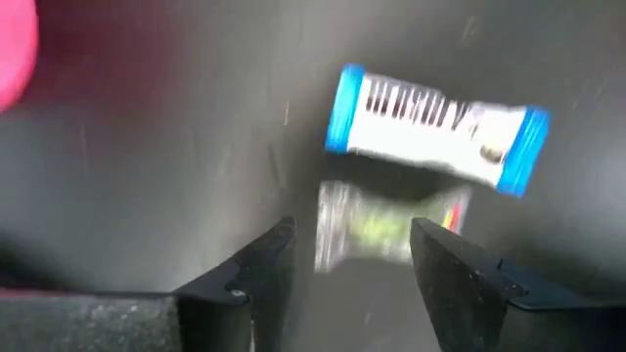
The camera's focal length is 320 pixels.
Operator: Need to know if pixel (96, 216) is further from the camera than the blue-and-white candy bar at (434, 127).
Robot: Yes.
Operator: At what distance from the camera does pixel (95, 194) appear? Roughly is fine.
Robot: 17 centimetres.
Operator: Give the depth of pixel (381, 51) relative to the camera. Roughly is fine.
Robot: 14 centimetres.
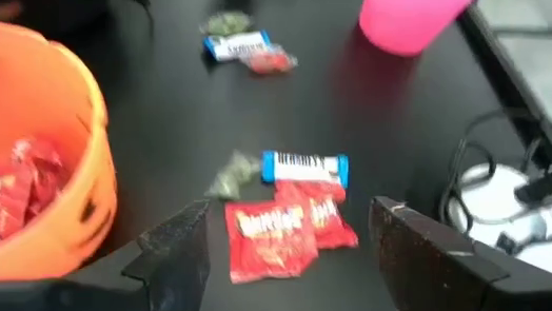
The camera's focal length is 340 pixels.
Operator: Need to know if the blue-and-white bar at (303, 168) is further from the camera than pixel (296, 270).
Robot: Yes.
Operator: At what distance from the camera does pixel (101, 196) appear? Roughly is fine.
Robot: 23 centimetres.
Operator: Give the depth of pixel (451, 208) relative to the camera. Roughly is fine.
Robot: 34 centimetres.
